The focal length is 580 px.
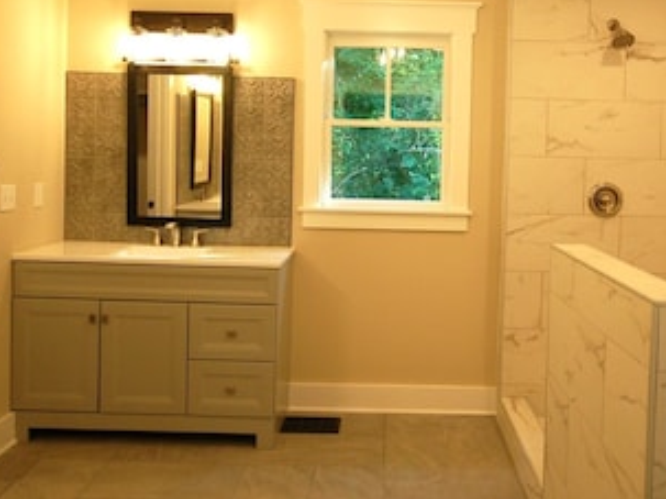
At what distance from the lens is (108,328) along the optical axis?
2.98 meters

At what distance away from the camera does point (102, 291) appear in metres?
2.96

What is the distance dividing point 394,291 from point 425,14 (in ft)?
5.06

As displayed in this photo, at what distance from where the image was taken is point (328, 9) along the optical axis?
9.97ft

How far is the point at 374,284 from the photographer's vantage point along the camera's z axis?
3.30 meters

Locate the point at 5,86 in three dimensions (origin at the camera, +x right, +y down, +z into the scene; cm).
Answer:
(-149, -77, 276)

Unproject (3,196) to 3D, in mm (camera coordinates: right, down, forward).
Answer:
(-1498, -270, 2840)

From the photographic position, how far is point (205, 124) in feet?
10.5

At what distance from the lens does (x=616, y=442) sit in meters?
1.55

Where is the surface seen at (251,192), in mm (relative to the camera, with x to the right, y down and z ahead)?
(-433, -336, 3255)

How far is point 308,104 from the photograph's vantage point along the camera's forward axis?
315cm

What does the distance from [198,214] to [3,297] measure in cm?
96

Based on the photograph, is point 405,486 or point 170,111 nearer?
point 405,486

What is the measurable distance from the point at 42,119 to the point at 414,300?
2170 millimetres

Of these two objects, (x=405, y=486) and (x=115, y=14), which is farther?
(x=115, y=14)

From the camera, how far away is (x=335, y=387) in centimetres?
339

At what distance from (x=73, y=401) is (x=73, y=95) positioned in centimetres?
157

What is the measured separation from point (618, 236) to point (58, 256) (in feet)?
9.34

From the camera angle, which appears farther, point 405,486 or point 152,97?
point 152,97

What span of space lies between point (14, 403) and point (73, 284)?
2.08ft

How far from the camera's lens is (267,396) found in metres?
2.97
